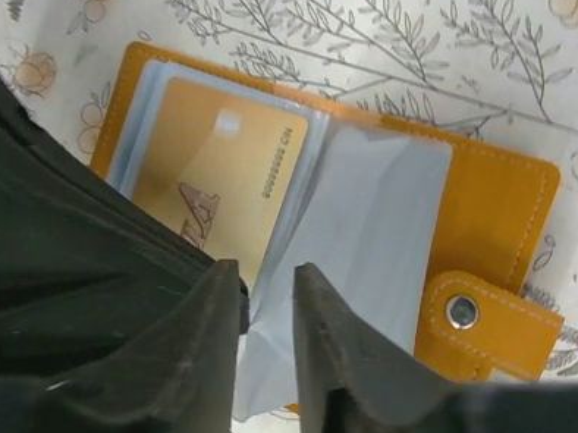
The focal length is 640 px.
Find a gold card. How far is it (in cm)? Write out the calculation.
Location: (225, 140)
Opposite edges: (143, 157), (281, 203)
Span in pixels = √((281 - 143)² + (203 - 157)²) = 145 px
Actual span ≈ 5.4 cm
Distance = focal length · actual span / span in pixels = 640 · 5.4 / 145 = 23.8 cm
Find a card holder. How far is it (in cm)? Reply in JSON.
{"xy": [498, 191], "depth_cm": 19.6}
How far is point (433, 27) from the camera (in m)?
0.216
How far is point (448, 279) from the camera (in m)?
0.195
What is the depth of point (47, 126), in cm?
25.5
